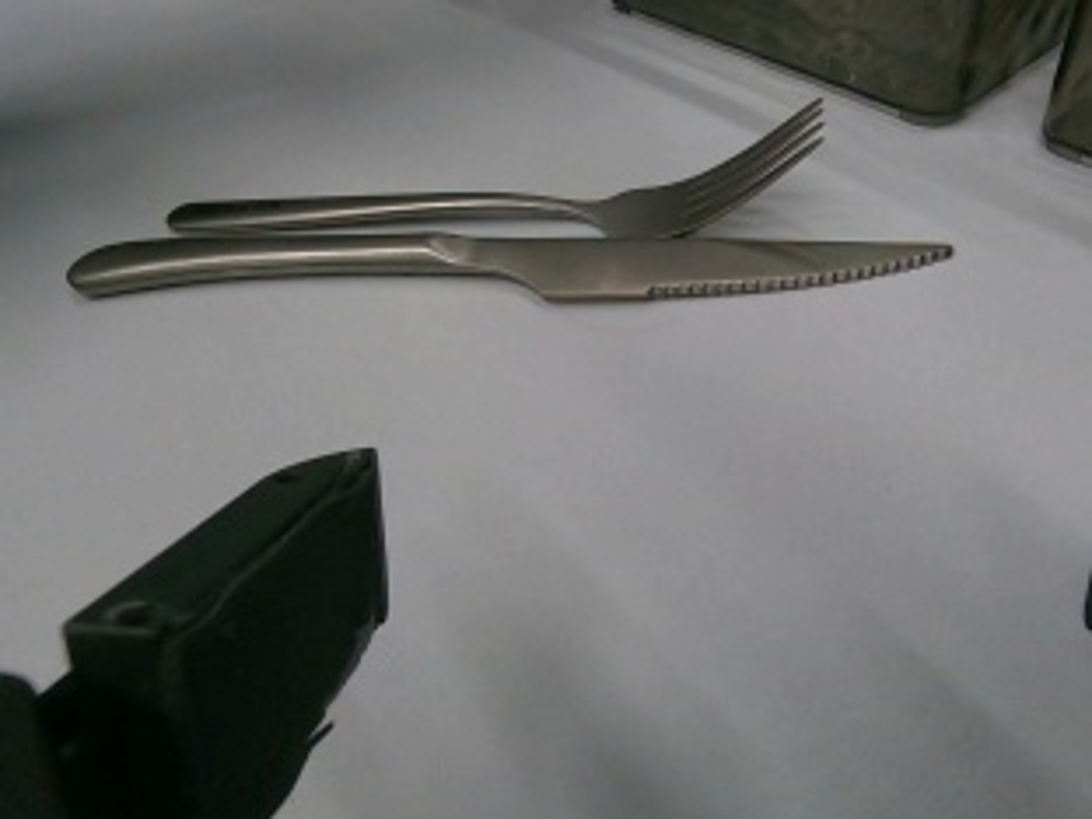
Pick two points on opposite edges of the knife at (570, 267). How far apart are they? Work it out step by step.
Physical size ≈ 22.0 cm
Edge pixels: (75, 264), (901, 270)
Size in the image = √((901 − 75)² + (270 − 264)²) = 826 px
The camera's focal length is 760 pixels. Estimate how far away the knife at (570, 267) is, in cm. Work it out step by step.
Depth = focal length × physical size ÷ size in the image = 760 × 22.0 ÷ 826 = 20.2 cm
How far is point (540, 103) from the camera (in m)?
0.246
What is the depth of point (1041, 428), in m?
0.144
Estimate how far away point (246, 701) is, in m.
0.060
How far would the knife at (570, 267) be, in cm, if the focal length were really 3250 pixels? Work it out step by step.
Depth = focal length × physical size ÷ size in the image = 3250 × 22.0 ÷ 826 = 86.6 cm
